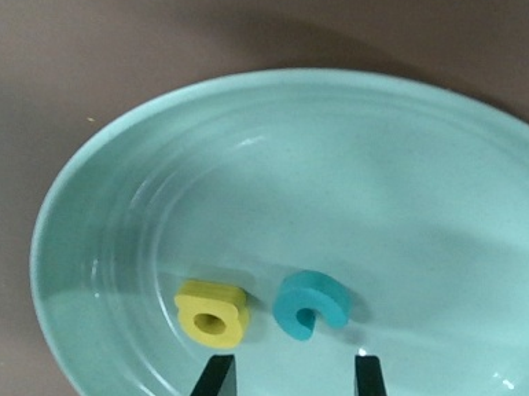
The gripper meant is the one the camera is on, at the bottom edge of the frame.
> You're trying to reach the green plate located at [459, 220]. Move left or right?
right
